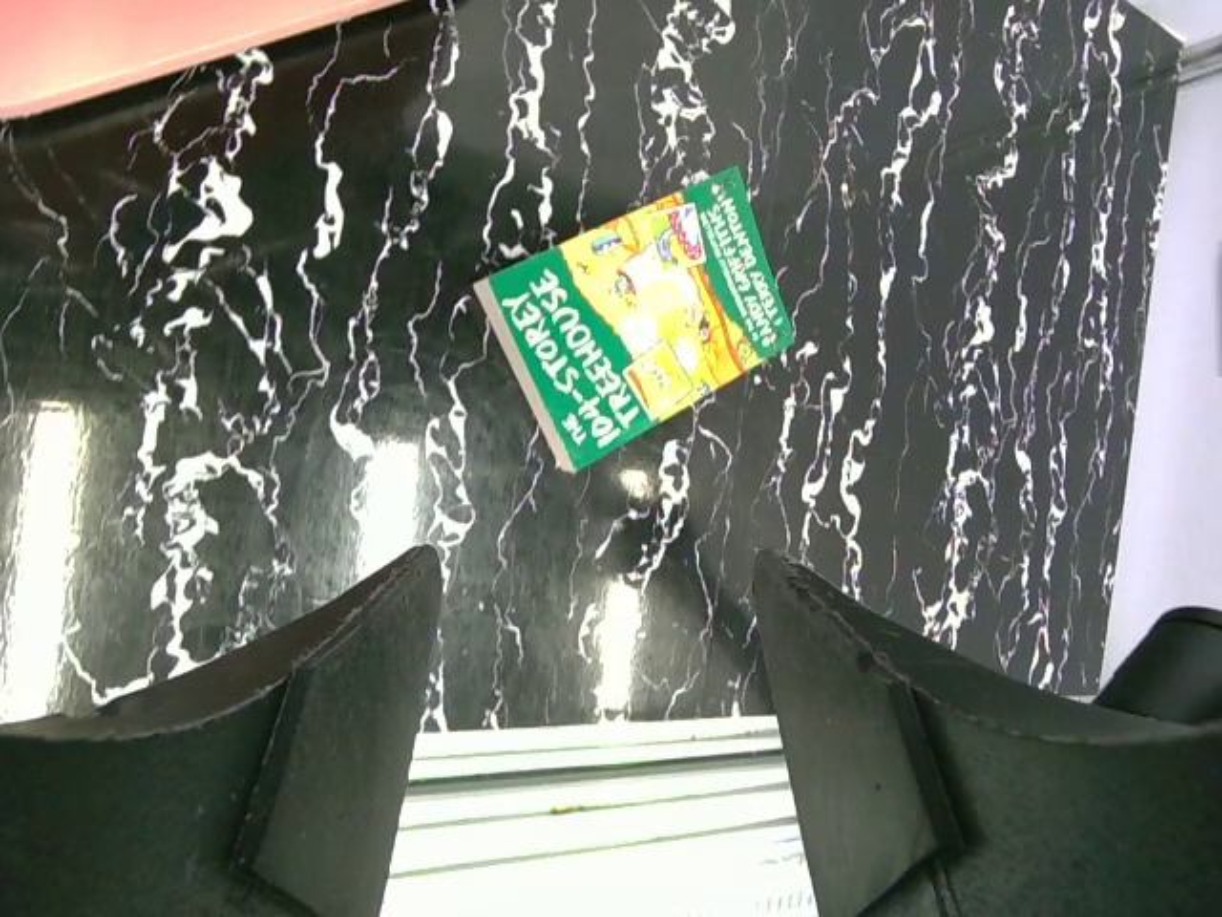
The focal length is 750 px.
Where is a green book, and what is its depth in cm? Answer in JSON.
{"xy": [625, 323], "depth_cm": 47.6}
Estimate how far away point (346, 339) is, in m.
0.423
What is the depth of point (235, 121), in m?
0.390
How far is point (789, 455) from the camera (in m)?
0.575
